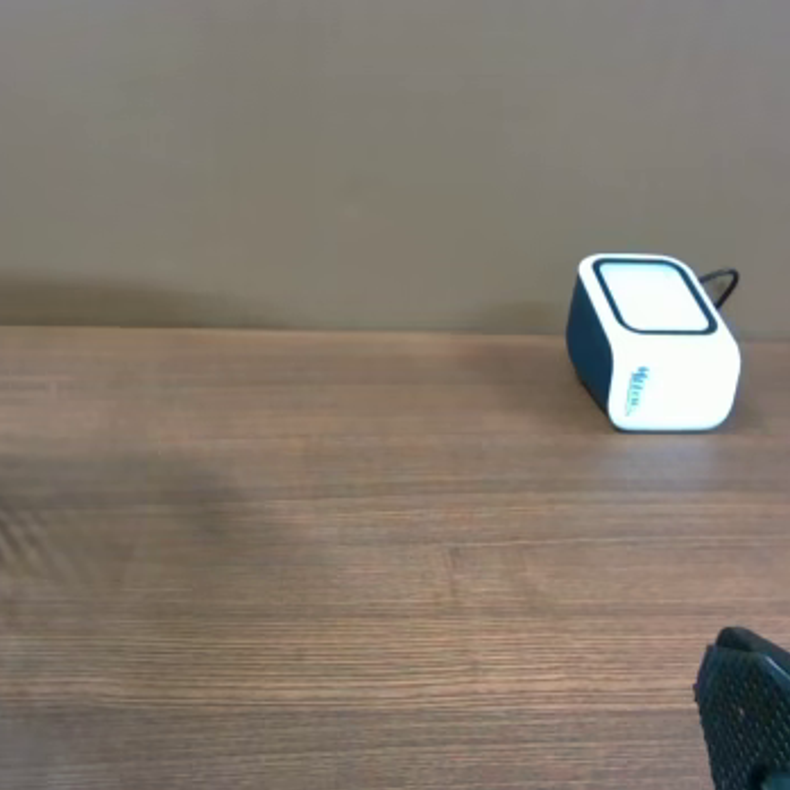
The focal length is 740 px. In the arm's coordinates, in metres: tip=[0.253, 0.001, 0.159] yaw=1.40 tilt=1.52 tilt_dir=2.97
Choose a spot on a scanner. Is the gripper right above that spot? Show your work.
Scanner: at (653, 342)
Where the gripper would land: below the image
Gap right in the image ≈ 0.212 m
Gap up in the image ≈ 0.371 m
Image right, in the arm's axes = (cos(yaw), sin(yaw)) = (cos(1.40), sin(1.40)) = (0.170, 0.985)
Image up, in the arm's axes = (-sin(yaw), cos(yaw)) = (-0.985, 0.170)
Move = gap right * image right + gap up * image up = 0.212 * (0.170, 0.985) + 0.371 * (-0.985, 0.170) = (-0.329, 0.272) m
Goal = tip + move = (0.253, 0.001) + (-0.329, 0.272) = (-0.076, 0.273) m
Distance to move = sqrt((-0.329)^2 + 0.272^2) = 0.427 m
Lined up (within 0.02 m)? 0.427 >= 0.02, so no
